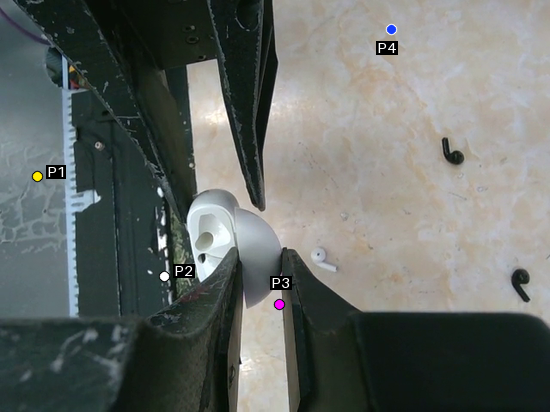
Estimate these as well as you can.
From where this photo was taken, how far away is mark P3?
36.8 centimetres
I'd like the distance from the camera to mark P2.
38.8 centimetres
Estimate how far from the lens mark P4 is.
38.5 centimetres
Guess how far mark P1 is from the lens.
42.2 centimetres
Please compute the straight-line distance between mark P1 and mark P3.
34.4 centimetres
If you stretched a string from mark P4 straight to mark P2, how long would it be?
38.8 centimetres
